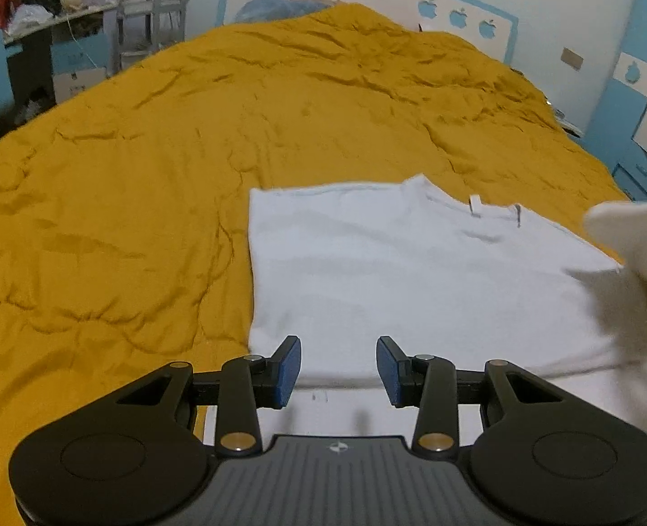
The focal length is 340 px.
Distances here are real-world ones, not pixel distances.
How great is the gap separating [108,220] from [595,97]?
8.224 ft

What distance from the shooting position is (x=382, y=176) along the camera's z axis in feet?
1.49

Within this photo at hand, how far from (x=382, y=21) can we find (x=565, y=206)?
3.601 feet

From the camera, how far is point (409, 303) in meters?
0.28

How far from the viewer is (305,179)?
41.5 cm

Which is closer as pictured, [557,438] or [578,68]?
[557,438]

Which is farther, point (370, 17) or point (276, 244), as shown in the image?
point (370, 17)

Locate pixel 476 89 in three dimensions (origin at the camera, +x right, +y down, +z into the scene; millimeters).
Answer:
(538, -619, 990)

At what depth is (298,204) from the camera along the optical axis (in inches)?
13.87

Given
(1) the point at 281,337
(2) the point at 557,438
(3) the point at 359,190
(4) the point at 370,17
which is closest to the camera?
(2) the point at 557,438

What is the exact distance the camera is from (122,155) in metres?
0.40

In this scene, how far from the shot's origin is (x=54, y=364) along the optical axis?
0.609 feet

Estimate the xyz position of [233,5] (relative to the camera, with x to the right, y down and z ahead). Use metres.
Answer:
(-0.488, -1.353, 1.346)

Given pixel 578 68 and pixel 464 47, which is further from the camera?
pixel 578 68

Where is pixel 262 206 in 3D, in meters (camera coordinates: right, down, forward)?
(-0.062, -0.057, 0.335)

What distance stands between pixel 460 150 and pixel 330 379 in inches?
20.36

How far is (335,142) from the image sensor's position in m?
0.51

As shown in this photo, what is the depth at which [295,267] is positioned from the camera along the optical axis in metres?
0.29

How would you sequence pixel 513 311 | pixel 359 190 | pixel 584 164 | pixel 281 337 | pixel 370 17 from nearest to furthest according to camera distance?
pixel 281 337 → pixel 513 311 → pixel 359 190 → pixel 584 164 → pixel 370 17

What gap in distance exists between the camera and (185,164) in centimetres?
40.3

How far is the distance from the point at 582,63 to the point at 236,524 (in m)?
2.42

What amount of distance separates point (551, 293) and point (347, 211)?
10.01 inches

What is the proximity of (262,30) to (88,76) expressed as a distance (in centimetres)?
108.3
